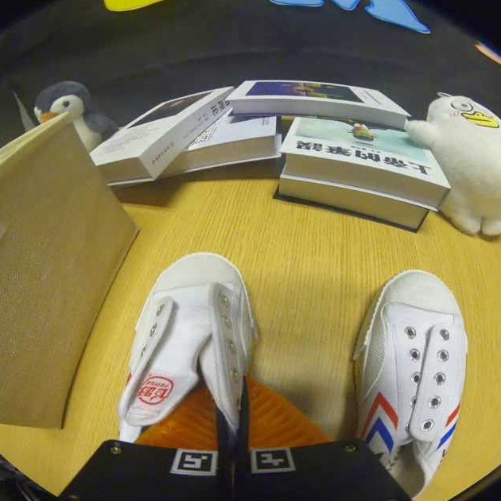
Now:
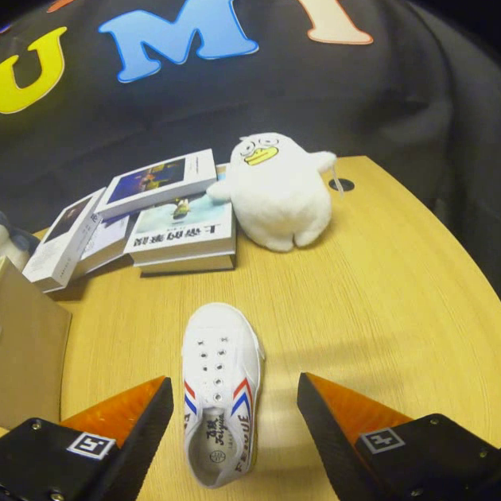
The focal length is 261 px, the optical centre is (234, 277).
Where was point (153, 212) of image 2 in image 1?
[317, 122]
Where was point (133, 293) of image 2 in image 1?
[259, 217]
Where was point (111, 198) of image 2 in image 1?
[250, 93]
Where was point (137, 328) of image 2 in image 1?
[259, 275]
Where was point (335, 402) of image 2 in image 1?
on the gripper
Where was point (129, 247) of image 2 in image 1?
[288, 148]
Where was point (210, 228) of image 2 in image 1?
[418, 167]
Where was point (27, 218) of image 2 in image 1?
[105, 114]
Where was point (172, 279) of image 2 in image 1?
[328, 217]
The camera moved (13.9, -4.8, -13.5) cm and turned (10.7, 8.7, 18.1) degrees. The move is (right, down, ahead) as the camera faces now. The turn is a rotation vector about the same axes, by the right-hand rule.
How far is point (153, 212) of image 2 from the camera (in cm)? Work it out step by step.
Same point in image 1: (317, 122)
Lens distortion: too large to triangulate
Estimated depth ≈ 42.9 cm
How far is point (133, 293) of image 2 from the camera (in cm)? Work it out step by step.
Same point in image 1: (259, 217)
Lens distortion: too large to triangulate
Estimated depth ≈ 41.5 cm
